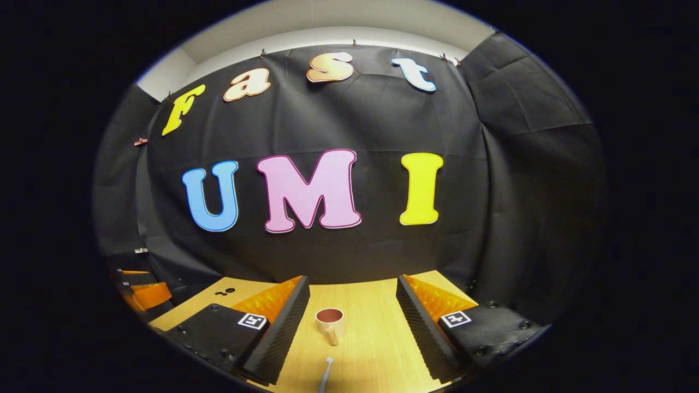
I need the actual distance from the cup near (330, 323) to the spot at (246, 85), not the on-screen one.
Approx. 1009 mm

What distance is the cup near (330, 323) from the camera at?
Approx. 321 mm

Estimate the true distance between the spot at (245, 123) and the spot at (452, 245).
Approx. 1044 mm

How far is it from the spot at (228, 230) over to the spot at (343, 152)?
Approx. 574 mm

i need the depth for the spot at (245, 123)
Approx. 526 mm

